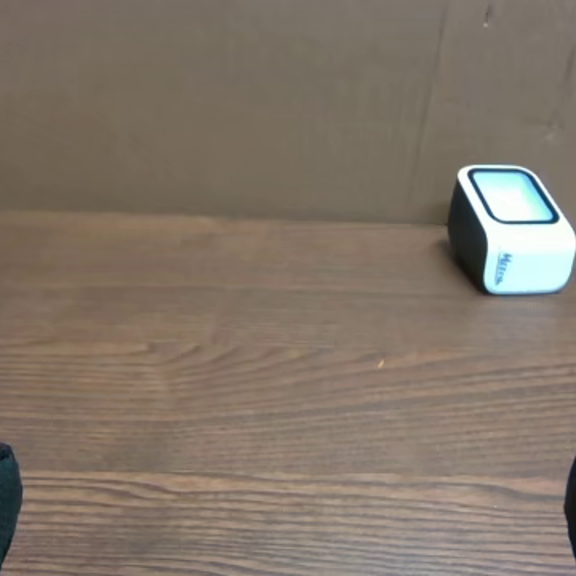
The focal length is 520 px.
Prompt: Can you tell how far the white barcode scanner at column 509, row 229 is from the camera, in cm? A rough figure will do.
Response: 47 cm.

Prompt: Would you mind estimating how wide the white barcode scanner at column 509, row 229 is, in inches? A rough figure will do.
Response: 5 in.

